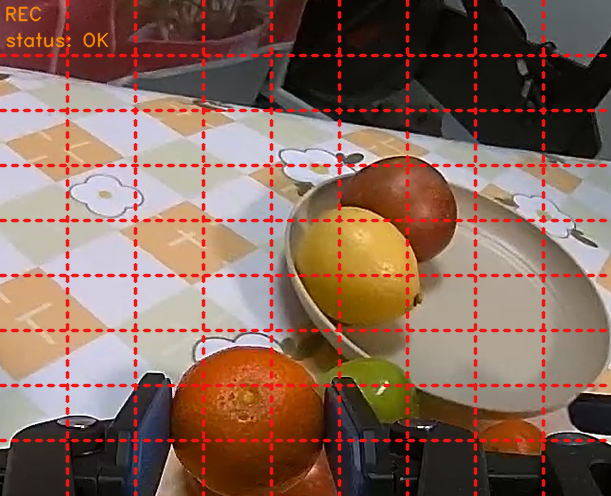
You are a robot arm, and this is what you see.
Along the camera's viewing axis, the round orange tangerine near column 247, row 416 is 14.1 cm out.
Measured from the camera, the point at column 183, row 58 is 120.6 cm away.
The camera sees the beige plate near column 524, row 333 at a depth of 39.6 cm.
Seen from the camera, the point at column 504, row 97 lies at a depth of 133.3 cm.
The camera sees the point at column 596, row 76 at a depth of 118.5 cm.
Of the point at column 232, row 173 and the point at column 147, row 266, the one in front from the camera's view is the point at column 147, row 266.
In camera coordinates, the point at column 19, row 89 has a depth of 47.2 cm.
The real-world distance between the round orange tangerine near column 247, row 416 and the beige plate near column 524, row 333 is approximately 29.1 cm.
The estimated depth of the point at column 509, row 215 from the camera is 45.6 cm.
